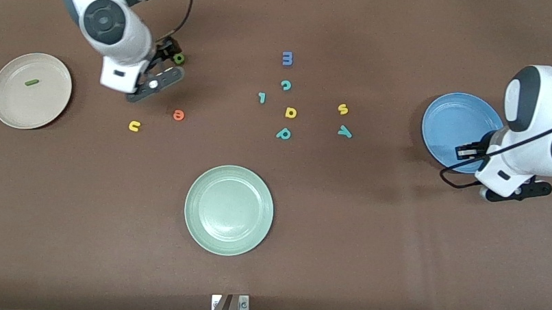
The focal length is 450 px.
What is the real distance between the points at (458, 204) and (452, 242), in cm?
8.7
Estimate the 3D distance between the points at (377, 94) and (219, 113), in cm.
40.0
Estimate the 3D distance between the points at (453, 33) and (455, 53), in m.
0.060
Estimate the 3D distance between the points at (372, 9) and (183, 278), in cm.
83.1
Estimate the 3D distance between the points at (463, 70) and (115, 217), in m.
0.932
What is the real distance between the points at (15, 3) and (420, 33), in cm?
108.5
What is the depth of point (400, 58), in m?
1.158
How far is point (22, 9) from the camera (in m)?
1.206
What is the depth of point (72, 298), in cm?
97.1
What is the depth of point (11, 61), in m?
1.136
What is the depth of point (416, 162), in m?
1.062
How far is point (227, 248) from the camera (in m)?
0.994
